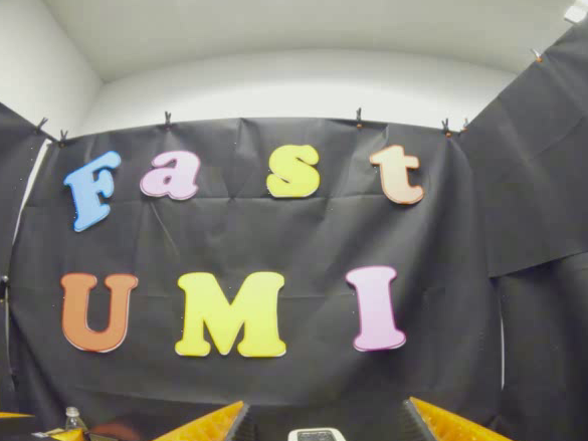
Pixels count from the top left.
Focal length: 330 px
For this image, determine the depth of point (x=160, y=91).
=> Approximately 191.0 cm
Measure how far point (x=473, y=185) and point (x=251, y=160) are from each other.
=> Approximately 91.5 cm
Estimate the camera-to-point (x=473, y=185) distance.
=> Approximately 121.2 cm
